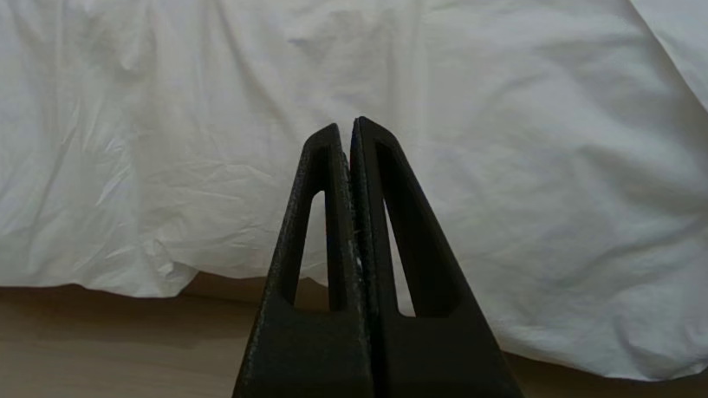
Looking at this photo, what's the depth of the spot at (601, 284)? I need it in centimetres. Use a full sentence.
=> From the lens, the spot at (601, 284) is about 53.1 centimetres away.
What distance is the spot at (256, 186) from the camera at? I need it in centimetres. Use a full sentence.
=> The spot at (256, 186) appears at a camera distance of 50.5 centimetres.
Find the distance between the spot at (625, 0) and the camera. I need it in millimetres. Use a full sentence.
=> The distance from the camera to the spot at (625, 0) is 437 millimetres.
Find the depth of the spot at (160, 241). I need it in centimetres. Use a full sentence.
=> The spot at (160, 241) lies at roughly 55.5 centimetres from the camera.
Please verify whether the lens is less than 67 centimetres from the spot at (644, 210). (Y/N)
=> Y
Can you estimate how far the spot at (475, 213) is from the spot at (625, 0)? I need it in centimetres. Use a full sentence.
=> From the spot at (625, 0) to the spot at (475, 213) it is 19.9 centimetres.
